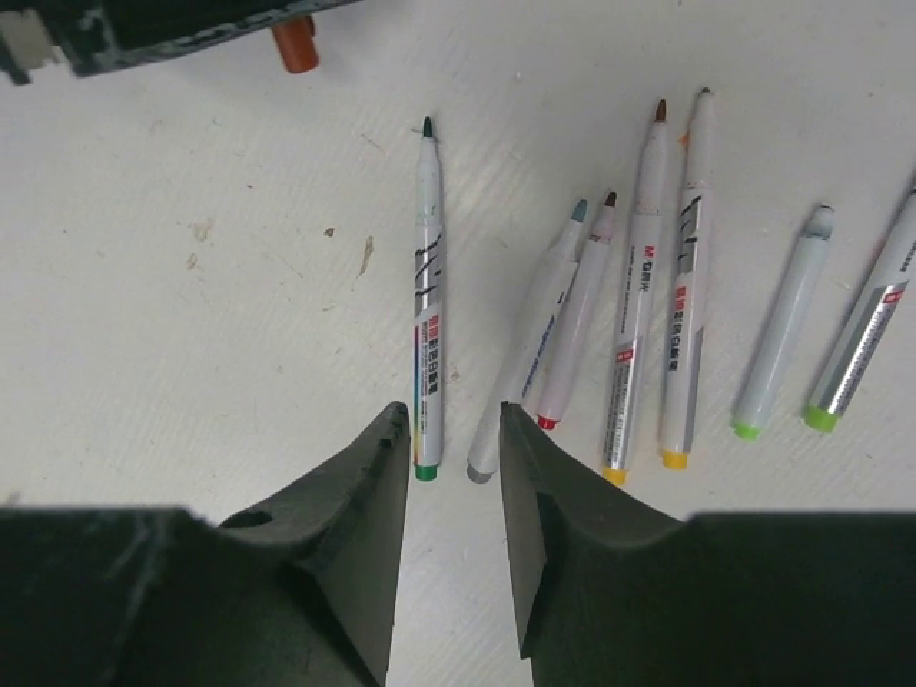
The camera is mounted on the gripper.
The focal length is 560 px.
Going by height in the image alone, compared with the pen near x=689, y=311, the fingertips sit lower.
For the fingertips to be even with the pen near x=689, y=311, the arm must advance 2 inches.
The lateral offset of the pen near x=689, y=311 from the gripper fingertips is 3 inches right.
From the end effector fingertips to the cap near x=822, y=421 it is 5 inches.
